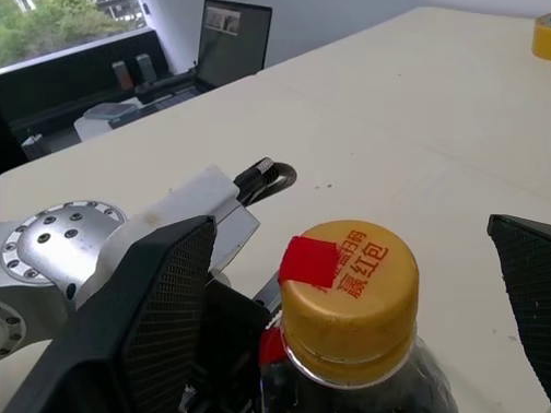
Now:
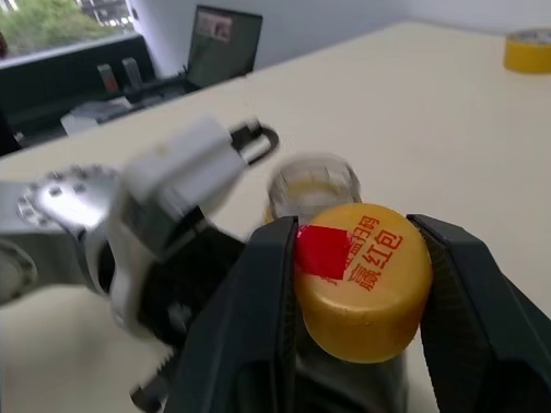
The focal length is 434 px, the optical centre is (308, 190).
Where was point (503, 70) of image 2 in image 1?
[532, 58]
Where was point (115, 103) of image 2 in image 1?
[127, 104]
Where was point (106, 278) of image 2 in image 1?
hidden
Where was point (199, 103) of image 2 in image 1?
[208, 104]
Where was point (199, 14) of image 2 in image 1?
[207, 8]
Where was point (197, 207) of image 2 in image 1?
moved
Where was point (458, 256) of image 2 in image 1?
on the gripper
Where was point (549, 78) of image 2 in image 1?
out of view
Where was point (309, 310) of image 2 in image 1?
on the gripper
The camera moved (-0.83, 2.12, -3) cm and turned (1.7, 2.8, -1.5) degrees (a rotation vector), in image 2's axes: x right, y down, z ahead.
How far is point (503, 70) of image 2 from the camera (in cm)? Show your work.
Match in image 1: (532, 58)
Lens distortion: small
Without the rotation = (532, 58) rotated by (-1.7, -2.8, 1.5) degrees = (507, 80)
Shift in y = 80 − 70 = 10 px
Pixels from centre = 80 − 190 = -110 px
Depth = (focal length × move down − pixels from centre × move ahead) / shift = (434 × 2.12 − (-110) × (-3)) / 10 = (920.08 − 330) / 10 = 590.08 / 10 = 59.0 cm
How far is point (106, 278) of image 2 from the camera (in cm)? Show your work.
Match in image 1: hidden, so can't triangulate
Depth by eye ≈ 20.9 cm
